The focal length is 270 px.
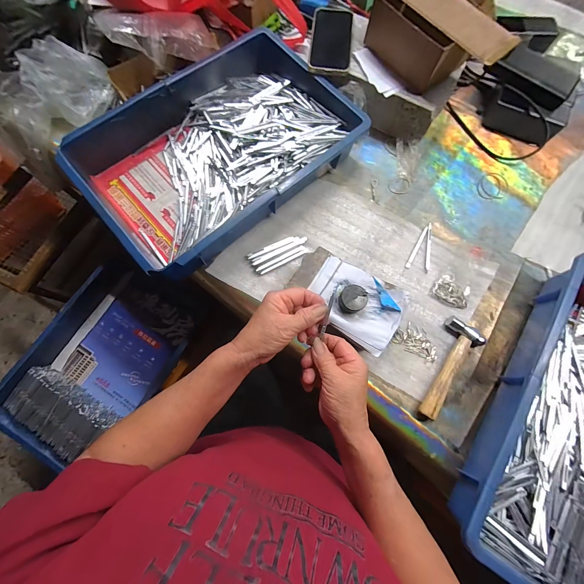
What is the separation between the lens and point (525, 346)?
41.6 cm

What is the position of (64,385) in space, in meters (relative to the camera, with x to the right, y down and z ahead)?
(-0.500, 0.207, 0.602)

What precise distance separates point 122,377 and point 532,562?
0.771 metres

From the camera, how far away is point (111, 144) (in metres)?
0.458

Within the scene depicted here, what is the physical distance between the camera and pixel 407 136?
20.05 inches

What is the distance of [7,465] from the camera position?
0.786 m

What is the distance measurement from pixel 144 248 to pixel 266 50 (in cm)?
42.0

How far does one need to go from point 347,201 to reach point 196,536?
0.476 metres

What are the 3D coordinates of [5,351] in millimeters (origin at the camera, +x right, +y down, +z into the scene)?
(-918, 190, 876)

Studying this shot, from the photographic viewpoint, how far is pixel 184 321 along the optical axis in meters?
0.691

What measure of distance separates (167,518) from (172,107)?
57.2 centimetres

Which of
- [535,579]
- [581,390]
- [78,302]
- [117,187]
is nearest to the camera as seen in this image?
[535,579]

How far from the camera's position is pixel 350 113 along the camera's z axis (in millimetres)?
465

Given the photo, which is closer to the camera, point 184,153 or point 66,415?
point 184,153

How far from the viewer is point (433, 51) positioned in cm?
40.7

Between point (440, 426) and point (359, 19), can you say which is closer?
point (440, 426)

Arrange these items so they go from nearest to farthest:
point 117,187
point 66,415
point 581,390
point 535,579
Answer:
1. point 535,579
2. point 581,390
3. point 117,187
4. point 66,415

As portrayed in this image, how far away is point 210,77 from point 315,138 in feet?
0.719

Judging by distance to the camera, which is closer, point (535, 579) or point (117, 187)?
point (535, 579)

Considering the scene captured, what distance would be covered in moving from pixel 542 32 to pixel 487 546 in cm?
87.9

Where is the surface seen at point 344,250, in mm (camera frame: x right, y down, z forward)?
(90, -70, 468)

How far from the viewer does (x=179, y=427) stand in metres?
0.283

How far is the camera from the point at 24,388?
1.915ft
